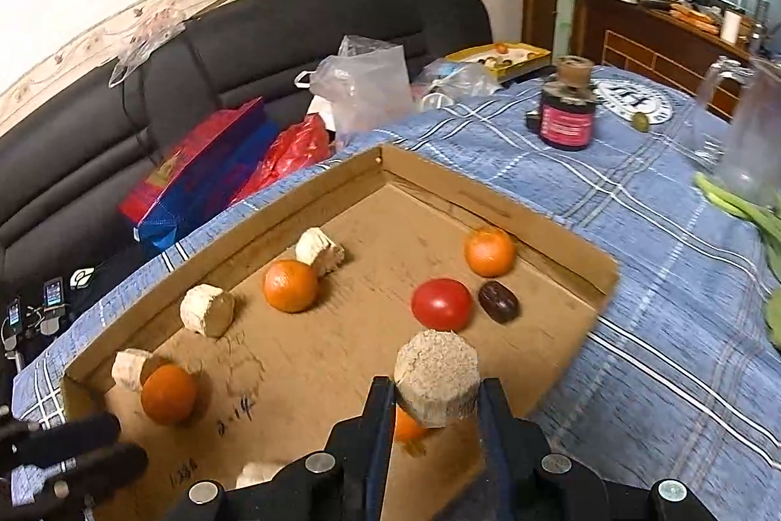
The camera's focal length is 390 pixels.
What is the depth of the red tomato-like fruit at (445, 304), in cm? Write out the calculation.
Physical size ≈ 3.2 cm
Edges: (411, 304), (471, 304)
Size in pixels = 471 - 411 = 60 px
Depth = focal length × physical size / size in pixels = 390 × 3.2 / 60 = 20.8 cm
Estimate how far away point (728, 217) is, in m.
0.285
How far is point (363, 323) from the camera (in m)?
0.225
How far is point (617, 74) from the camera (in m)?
0.481
